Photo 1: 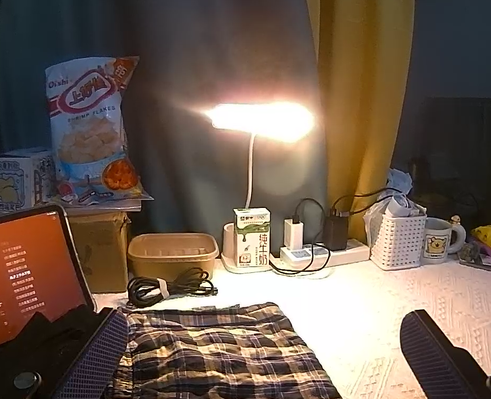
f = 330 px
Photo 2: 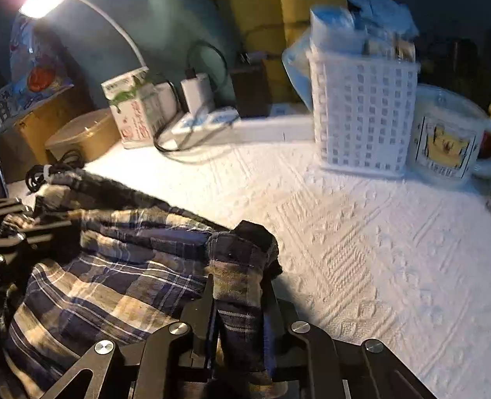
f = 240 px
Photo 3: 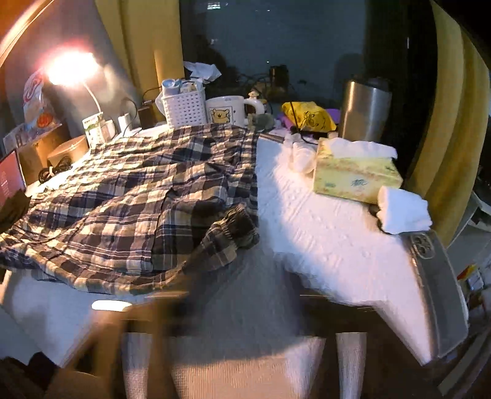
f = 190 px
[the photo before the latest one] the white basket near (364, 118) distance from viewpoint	18.0cm
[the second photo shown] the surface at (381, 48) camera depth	13.5cm
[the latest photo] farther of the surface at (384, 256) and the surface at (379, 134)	the surface at (379, 134)
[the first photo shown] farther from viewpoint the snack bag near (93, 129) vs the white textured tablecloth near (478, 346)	the snack bag
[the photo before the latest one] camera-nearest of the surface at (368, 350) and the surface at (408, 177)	the surface at (368, 350)
